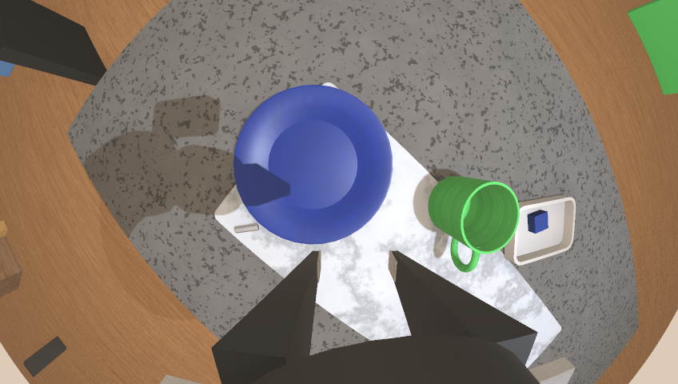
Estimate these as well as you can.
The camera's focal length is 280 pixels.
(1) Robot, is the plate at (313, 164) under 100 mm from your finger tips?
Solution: no
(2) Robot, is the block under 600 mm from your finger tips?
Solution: yes
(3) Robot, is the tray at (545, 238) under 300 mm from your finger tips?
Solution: no
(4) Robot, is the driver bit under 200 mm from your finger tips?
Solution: no
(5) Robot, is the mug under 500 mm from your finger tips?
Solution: yes
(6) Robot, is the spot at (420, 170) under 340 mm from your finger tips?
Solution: yes
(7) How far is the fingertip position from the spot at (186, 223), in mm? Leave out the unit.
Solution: 314
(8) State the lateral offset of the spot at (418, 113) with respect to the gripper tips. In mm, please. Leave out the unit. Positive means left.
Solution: -101
